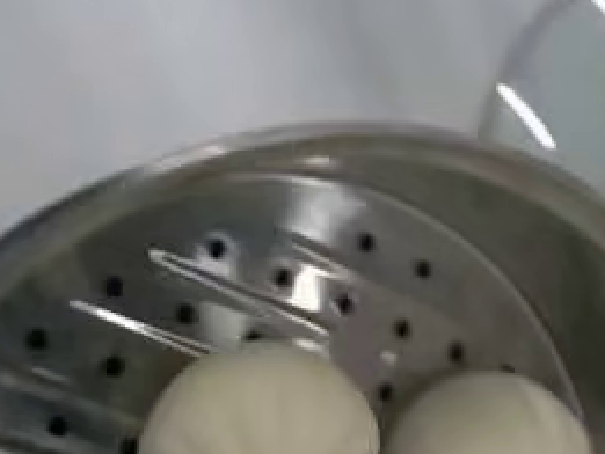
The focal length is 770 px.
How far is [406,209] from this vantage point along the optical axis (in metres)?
0.268

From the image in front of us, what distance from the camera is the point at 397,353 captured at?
0.891 ft

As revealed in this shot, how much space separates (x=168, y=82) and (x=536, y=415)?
24.3cm

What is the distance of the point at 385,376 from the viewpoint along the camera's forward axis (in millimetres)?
270

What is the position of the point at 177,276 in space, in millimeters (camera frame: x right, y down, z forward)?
(-40, 16, 238)

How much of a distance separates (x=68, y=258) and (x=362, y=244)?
0.333 ft

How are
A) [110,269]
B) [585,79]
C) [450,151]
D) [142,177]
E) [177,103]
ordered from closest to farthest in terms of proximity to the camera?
1. [142,177]
2. [450,151]
3. [110,269]
4. [177,103]
5. [585,79]

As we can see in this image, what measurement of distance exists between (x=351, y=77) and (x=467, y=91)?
0.075 meters

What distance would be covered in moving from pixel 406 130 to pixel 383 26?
27.8cm

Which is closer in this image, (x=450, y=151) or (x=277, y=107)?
(x=450, y=151)

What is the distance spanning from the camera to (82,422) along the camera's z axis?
22.5 cm

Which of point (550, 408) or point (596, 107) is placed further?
point (596, 107)

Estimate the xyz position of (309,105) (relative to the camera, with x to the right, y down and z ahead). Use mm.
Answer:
(3, -65, 427)

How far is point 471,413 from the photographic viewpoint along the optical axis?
0.852 ft

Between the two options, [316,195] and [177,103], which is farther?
[177,103]

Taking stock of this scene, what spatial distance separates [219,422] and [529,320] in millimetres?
127

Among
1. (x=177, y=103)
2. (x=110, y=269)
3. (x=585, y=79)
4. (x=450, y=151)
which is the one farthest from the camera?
(x=585, y=79)

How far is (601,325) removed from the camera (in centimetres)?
26.4

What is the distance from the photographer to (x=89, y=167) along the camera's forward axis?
1.236 feet

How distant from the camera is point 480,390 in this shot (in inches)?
10.53

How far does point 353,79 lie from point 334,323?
21.1 centimetres

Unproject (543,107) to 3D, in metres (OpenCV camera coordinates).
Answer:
(0.144, -0.070, 0.488)

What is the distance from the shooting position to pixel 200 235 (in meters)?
0.240
